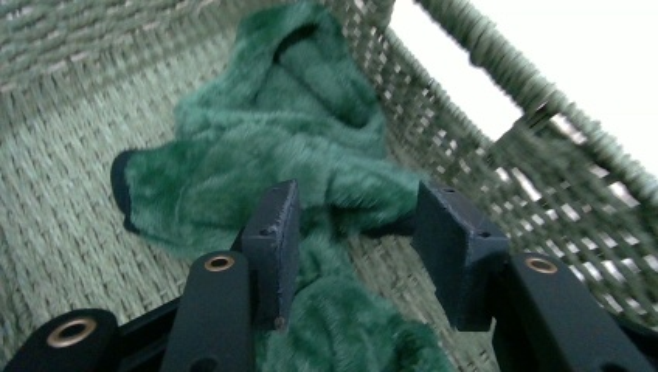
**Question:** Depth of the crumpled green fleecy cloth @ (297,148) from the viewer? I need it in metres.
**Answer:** About 0.156 m.

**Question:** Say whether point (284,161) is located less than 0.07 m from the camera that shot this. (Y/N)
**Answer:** N

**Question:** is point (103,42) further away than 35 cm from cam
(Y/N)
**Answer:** N

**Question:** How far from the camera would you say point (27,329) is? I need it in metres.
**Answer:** The depth is 0.188 m.

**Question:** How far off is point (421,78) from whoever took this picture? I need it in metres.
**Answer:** I'd say 0.172 m.

